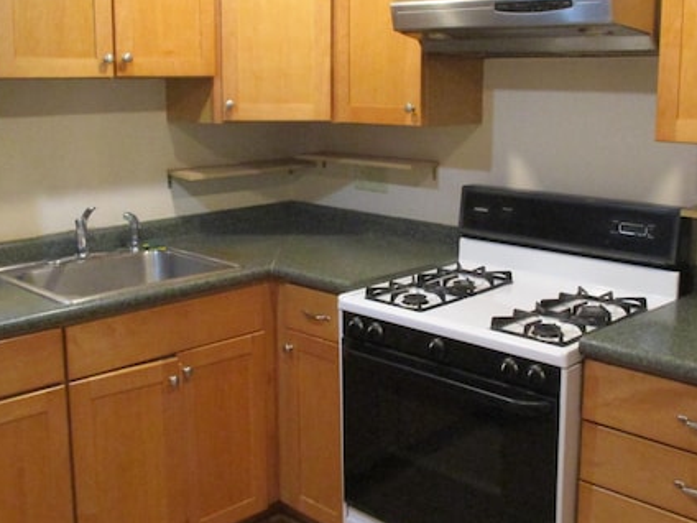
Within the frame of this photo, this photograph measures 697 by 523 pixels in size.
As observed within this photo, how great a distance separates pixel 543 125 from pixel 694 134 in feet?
2.31

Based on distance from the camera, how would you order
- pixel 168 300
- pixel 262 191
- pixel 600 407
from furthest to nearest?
pixel 262 191
pixel 168 300
pixel 600 407

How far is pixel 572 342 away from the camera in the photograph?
212cm

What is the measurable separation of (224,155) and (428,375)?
1.49m

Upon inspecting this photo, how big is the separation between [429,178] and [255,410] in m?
1.03

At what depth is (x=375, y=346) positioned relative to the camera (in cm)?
251

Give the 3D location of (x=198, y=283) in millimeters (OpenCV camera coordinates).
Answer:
(-456, 66, 2666)

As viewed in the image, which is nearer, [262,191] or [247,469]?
[247,469]

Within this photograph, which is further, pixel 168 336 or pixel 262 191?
pixel 262 191

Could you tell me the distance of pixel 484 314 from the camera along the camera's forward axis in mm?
2382

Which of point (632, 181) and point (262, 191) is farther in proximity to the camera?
point (262, 191)

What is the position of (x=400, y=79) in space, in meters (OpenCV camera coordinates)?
(0.17, -0.59, 2.82)

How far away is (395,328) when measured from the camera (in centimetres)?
243

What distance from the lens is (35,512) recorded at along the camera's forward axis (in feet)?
7.96

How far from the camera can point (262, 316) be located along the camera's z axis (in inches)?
113

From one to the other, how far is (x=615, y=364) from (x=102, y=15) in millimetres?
1824

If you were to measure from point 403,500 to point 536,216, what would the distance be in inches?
37.8

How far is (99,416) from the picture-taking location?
8.29 ft

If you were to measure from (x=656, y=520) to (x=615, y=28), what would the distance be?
3.97 ft

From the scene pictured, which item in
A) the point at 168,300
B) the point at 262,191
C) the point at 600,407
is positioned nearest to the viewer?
the point at 600,407

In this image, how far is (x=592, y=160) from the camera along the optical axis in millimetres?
2722

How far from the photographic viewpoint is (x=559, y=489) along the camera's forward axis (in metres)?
2.15

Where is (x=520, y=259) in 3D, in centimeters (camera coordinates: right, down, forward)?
(55, -1, 281)
